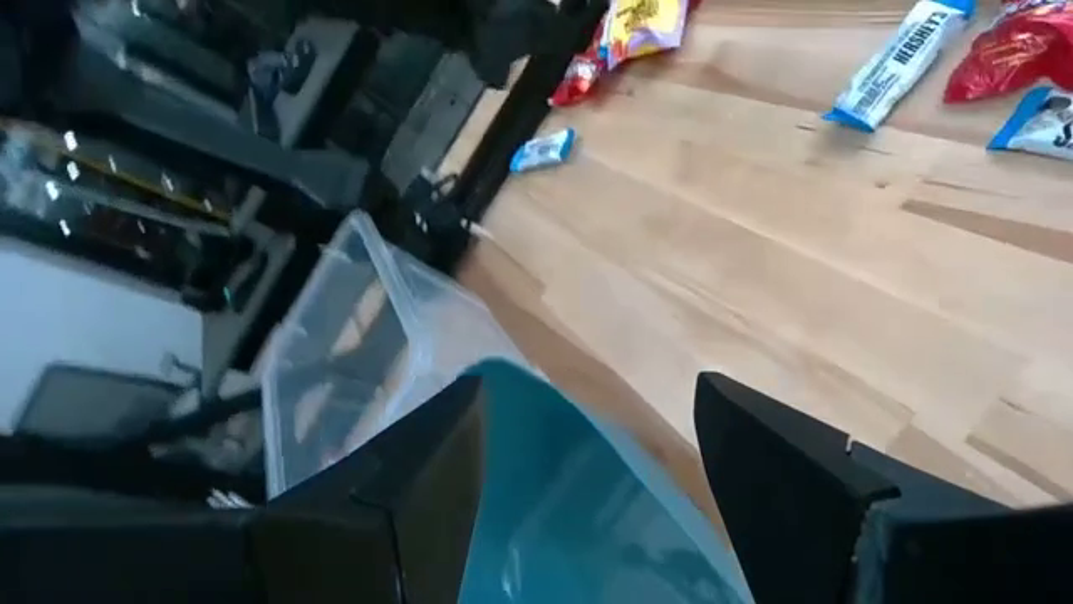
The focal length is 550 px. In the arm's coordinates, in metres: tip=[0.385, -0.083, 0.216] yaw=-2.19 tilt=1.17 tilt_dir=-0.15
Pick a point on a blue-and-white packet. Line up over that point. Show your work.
Blue-and-white packet: at (855, 101)
Going straight down, the gripper lands at: (944, 545)
Offset right in the image ≈ 0.048 m (as if seen from straight overhead; perspective puts the point's pixel left of the landing spot)
Offset up in the image ≈ 0.239 m
Image right, in the arm's axes = (cos(yaw), sin(yaw)) = (cos(-2.19), sin(-2.19)) = (-0.580, -0.814)
Image up, in the arm's axes = (-sin(yaw), cos(yaw)) = (0.814, -0.580)
Move = offset right × image right + offset up × image up = 0.048 × (-0.580, -0.814) + 0.239 × (0.814, -0.580) = (0.167, -0.178) m
New position = tip + move = (0.385, -0.083) + (0.167, -0.178) = (0.552, -0.261) m
Length of the move = √(0.167² + (-0.178)²) = 0.244 m
Lined up before the move (within 0.02 m)? 0.244 ≥ 0.02, so no
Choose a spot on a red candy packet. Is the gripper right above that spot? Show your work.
Red candy packet: at (1023, 51)
Going straight down, the gripper lands at: (944, 545)
Offset right in the image ≈ 0.119 m
Offset up in the image ≈ 0.209 m
Image right, in the arm's axes = (cos(yaw), sin(yaw)) = (cos(-2.19), sin(-2.19)) = (-0.580, -0.814)
Image up, in the arm's axes = (-sin(yaw), cos(yaw)) = (0.814, -0.580)
Move = offset right × image right + offset up × image up = 0.119 × (-0.580, -0.814) + 0.209 × (0.814, -0.580) = (0.101, -0.218) m
New position = tip + move = (0.385, -0.083) + (0.101, -0.218) = (0.486, -0.301) m
Length of the move = √(0.101² + (-0.218)²) = 0.240 m
Lined up (within 0.02 m)? 0.240 ≥ 0.02, so no
